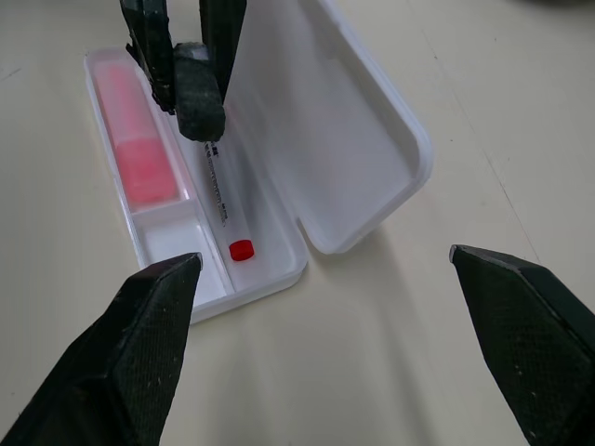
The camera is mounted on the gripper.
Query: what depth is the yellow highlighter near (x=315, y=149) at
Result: Not visible.
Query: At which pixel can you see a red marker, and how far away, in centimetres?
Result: (x=220, y=191), 22.1 cm
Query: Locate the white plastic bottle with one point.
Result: Not visible.
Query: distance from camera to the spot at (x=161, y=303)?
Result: 7.5 cm.
